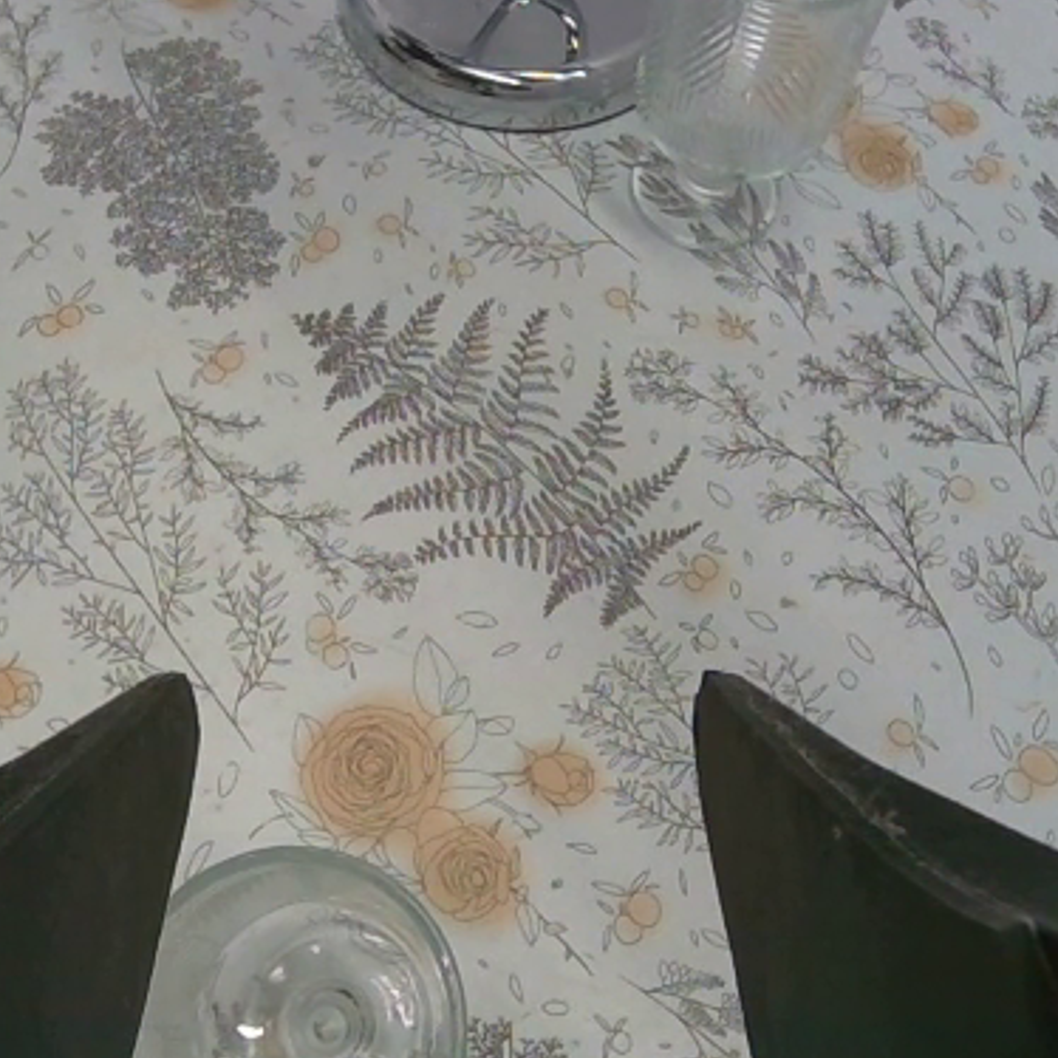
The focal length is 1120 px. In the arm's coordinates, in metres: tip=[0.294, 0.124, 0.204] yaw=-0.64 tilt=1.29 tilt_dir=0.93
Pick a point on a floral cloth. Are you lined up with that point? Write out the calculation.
Floral cloth: pixel (35, 340)
Where the gripper would land if lowered straight down: (437, 890)
Offset right in the image ~ -0.144 m
Offset up in the image ~ 0.185 m
Image right, in the arm's axes = (cos(yaw), sin(yaw)) = (cos(-0.64), sin(-0.64)) = (0.802, -0.597)
Image up, in the arm's axes = (-sin(yaw), cos(yaw)) = (0.597, 0.802)
Move = offset right * image right + offset up * image up = -0.144 * (0.802, -0.597) + 0.185 * (0.597, 0.802) = (-0.005, 0.234) m
Goal = tip + move = (0.294, 0.124) + (-0.005, 0.234) = (0.289, 0.358) m
Length of the move = sqrt((-0.005)**2 + 0.234**2) = 0.234 m
Lined up (within 0.02 m)? 0.234 >= 0.02, so no
